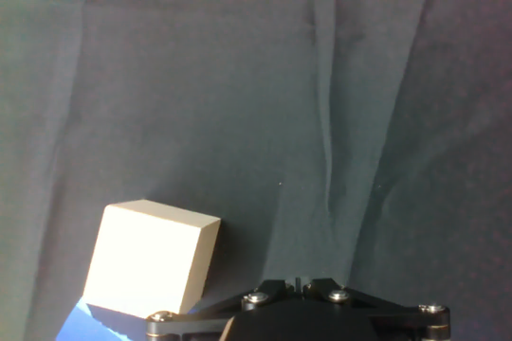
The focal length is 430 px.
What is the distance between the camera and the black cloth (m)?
Roughly 0.31 m from the viewpoint.

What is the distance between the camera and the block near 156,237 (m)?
Roughly 0.26 m from the viewpoint.

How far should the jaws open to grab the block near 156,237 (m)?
Something like 0.07 m.

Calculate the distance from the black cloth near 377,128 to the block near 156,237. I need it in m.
Looks like 0.17 m.

